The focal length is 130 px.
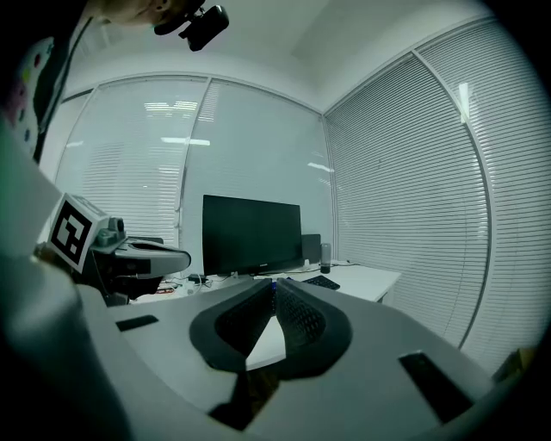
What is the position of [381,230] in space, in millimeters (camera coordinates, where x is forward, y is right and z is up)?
(785, 763, -97)

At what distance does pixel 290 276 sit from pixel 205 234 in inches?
21.94

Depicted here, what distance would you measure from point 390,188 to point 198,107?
4.898 ft

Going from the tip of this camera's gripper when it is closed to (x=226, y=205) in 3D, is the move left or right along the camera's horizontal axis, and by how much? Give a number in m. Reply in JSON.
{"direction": "left", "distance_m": 0.221}

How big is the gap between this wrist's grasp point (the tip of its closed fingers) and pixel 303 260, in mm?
920

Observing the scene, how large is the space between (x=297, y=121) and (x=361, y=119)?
591mm

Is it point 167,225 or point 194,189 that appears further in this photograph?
point 194,189

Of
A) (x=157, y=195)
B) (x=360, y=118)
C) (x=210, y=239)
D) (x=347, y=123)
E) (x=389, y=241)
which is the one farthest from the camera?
(x=347, y=123)

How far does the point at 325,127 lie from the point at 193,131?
1308 mm

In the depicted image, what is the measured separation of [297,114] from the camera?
110.4 cm

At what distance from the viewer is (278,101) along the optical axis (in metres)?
1.021

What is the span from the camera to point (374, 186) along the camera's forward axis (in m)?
0.834

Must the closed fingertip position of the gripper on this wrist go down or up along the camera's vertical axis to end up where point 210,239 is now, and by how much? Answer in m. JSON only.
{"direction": "down", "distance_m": 0.046}

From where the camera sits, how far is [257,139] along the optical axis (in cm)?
90.3

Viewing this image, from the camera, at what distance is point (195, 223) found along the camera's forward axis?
69.2 centimetres

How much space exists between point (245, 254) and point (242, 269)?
0.074 metres

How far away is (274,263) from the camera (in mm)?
717

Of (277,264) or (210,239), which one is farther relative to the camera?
(277,264)

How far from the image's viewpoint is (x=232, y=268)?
56.7 cm

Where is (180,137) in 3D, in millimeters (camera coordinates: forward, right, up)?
(655, -618, 516)

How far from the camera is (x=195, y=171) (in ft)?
2.326

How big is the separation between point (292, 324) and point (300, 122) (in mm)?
1461

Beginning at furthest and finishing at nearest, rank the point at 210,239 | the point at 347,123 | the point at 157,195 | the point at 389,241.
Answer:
the point at 347,123, the point at 389,241, the point at 157,195, the point at 210,239

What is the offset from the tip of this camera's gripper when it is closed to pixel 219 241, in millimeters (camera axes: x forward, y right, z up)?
(439, -244, -56)

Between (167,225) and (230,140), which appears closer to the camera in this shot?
(167,225)

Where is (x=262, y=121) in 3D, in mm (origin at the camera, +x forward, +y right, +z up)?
(929, -111, 780)

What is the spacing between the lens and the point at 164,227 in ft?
1.987
